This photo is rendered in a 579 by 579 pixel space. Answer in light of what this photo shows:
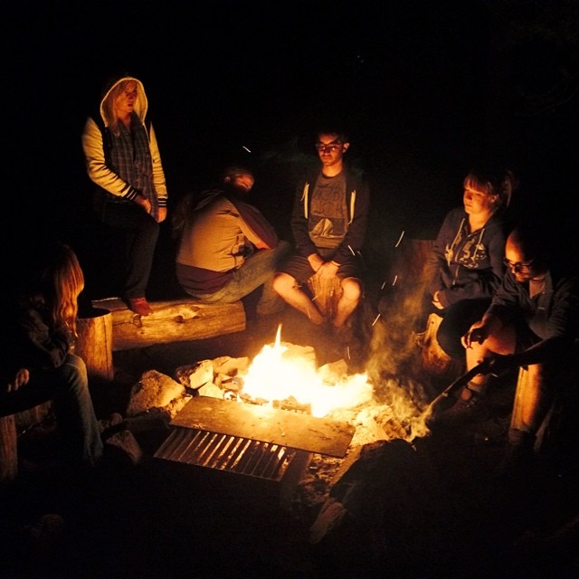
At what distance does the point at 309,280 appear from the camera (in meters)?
6.07

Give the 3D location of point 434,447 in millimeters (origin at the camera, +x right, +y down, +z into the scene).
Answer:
(1180, 1283, 4141)

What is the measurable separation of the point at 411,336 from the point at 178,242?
9.20 feet

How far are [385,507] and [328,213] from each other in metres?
3.71

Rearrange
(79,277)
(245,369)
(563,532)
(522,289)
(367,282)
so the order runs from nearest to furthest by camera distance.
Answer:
(563,532) < (79,277) < (522,289) < (245,369) < (367,282)

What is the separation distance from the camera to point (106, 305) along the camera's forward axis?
17.4 feet

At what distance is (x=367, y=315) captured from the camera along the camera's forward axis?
19.6ft

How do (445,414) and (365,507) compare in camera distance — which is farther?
(445,414)

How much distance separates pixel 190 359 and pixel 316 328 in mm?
1546

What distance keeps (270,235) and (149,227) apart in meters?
1.35

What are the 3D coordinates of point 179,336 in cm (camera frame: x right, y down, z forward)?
(-124, 52, 573)

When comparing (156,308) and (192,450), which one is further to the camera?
(156,308)

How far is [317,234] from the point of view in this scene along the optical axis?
6.23 meters

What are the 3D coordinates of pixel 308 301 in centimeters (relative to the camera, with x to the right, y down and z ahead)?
(22, 15, 605)

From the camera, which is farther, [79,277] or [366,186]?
[366,186]

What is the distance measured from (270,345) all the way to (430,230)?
99.9 inches

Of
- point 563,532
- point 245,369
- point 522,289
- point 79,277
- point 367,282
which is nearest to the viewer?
point 563,532

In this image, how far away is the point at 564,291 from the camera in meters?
3.79

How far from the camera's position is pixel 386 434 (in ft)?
13.8

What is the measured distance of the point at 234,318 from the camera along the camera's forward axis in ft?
20.0

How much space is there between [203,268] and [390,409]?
253cm

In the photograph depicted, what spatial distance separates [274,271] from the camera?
6.13 metres

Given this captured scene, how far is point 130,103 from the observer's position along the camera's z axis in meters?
5.28
